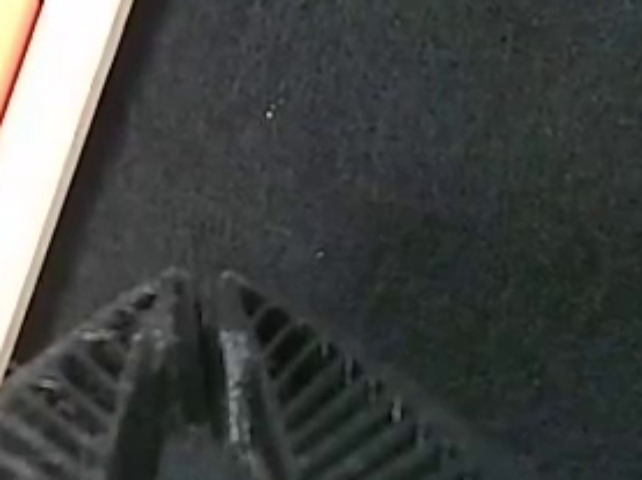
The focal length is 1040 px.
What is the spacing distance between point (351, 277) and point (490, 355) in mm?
24

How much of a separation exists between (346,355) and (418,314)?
4.2 cm

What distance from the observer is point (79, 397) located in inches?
4.27

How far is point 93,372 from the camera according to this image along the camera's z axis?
113 mm

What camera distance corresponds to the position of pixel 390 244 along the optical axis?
156 millimetres

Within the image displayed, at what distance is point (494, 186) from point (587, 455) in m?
0.042

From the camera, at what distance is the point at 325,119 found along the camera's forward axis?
0.507 feet

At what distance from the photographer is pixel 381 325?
156mm

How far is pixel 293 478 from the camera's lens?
9.9cm

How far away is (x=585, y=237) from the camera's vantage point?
157 millimetres

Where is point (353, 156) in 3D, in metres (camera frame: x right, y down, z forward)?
(0.005, -0.012, 0.155)

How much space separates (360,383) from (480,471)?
0.018 metres

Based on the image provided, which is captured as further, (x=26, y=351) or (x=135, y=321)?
(x=26, y=351)

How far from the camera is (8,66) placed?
149 mm

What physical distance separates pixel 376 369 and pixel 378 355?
1.70 inches

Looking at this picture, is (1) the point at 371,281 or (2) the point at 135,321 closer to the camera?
(2) the point at 135,321

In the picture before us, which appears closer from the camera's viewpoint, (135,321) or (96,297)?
(135,321)

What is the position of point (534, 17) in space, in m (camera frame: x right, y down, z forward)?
(0.032, -0.033, 0.156)

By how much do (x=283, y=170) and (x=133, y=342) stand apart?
45 mm

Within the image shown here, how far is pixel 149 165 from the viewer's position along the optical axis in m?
0.153

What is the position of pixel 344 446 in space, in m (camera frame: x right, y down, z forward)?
(0.002, 0.020, 0.103)
